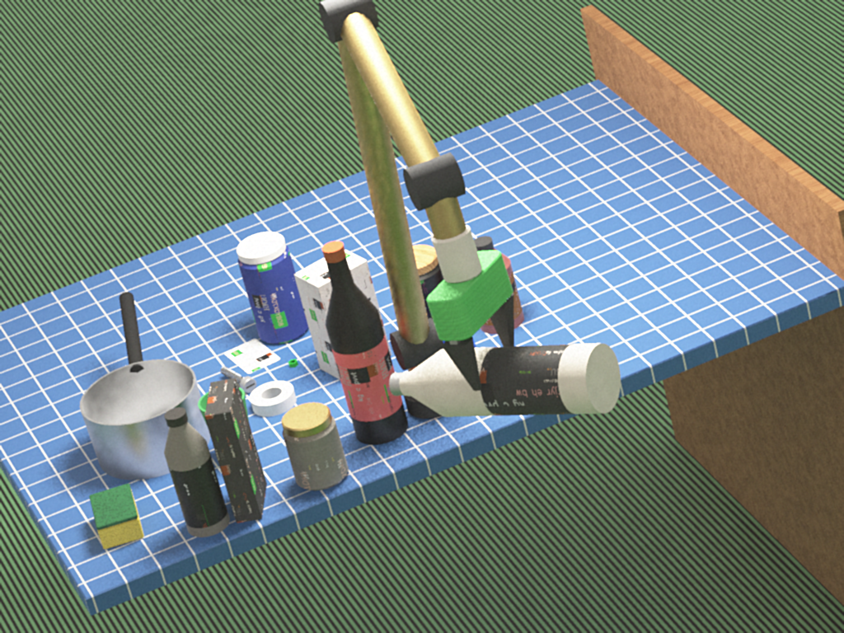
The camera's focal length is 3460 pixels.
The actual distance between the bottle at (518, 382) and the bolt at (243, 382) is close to 2.5 feet.
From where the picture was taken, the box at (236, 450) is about 15.3 feet away.
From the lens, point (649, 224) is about 17.1 feet away.
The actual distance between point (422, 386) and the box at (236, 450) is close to 1.2 feet.
